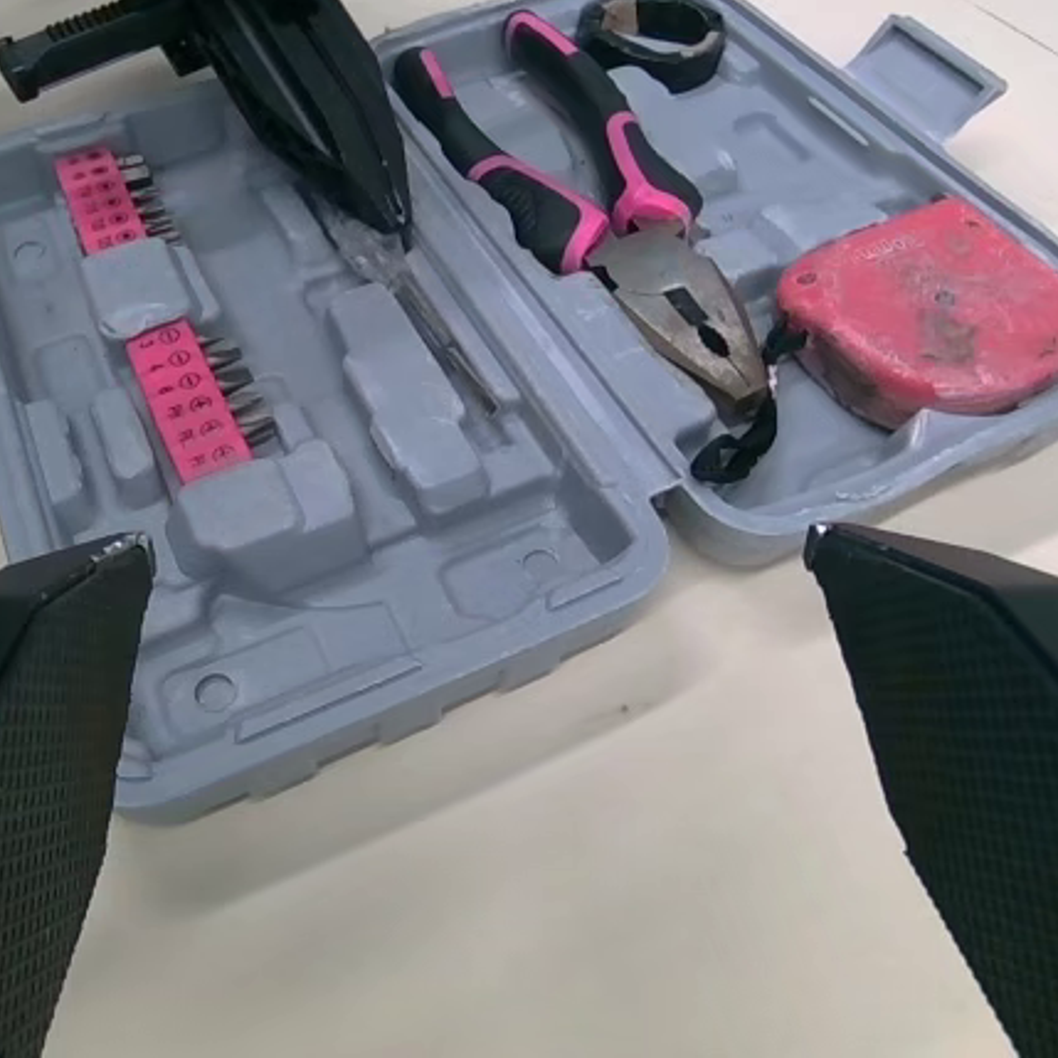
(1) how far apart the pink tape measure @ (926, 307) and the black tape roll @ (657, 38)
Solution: 5.5in
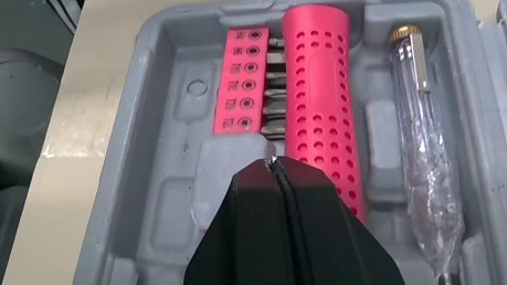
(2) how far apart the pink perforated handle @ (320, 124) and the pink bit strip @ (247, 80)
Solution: 1.4in
